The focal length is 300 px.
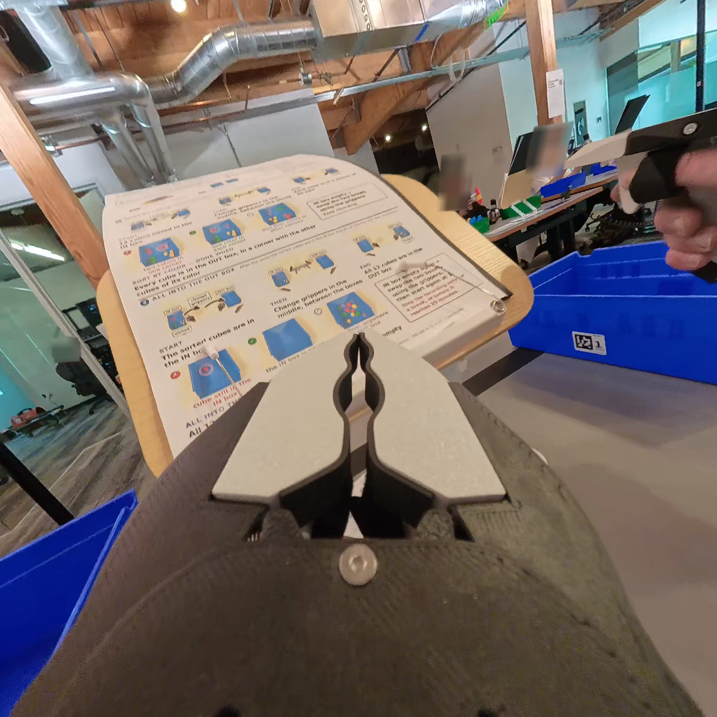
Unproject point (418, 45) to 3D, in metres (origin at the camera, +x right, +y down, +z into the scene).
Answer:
(0.878, -4.616, 4.435)

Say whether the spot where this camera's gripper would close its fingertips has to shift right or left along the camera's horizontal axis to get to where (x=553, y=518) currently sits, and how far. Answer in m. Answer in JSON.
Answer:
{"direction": "right", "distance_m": 0.038}

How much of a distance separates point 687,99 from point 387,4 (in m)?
5.038

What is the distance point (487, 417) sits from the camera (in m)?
0.082

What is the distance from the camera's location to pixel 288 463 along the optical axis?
70 millimetres

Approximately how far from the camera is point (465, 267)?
282 millimetres

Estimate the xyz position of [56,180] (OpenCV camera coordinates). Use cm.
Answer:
(-188.0, -111.2, 187.6)

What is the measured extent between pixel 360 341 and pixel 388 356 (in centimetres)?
1.6

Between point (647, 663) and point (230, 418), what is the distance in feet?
0.291

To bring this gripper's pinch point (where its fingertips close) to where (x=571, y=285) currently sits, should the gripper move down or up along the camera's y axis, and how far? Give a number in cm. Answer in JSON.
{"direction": "up", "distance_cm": 12.8}

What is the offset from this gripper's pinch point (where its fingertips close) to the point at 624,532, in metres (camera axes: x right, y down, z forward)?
(0.198, 0.140, 0.081)

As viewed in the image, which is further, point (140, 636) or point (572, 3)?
point (572, 3)

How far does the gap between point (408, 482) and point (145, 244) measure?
1.058 ft

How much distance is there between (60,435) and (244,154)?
482.3cm

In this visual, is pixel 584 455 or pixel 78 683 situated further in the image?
pixel 584 455

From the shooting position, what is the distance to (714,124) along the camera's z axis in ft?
0.605

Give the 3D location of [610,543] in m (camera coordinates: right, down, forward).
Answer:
(0.186, 0.136, 0.222)

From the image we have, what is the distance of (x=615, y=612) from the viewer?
4.7cm

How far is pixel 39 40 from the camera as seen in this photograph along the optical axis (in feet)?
5.851

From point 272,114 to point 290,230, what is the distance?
492.0 cm

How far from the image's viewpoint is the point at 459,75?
450.1cm

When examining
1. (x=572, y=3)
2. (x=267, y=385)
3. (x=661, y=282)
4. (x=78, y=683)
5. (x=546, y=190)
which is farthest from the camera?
(x=572, y=3)

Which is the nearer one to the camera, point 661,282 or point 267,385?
point 267,385

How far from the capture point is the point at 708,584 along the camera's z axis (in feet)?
0.606

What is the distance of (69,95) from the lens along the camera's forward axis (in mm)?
2020

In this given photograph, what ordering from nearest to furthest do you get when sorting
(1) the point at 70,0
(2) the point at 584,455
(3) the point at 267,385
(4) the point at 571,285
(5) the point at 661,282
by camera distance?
(3) the point at 267,385
(2) the point at 584,455
(5) the point at 661,282
(4) the point at 571,285
(1) the point at 70,0

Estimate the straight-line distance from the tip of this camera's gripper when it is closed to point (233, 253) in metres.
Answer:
0.193
